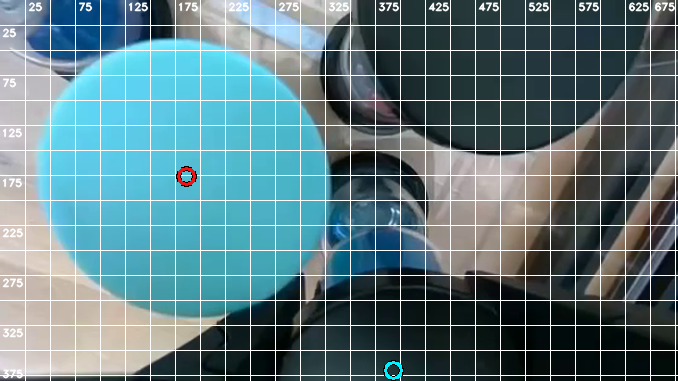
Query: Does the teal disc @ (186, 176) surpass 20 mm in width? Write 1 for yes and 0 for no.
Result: 1
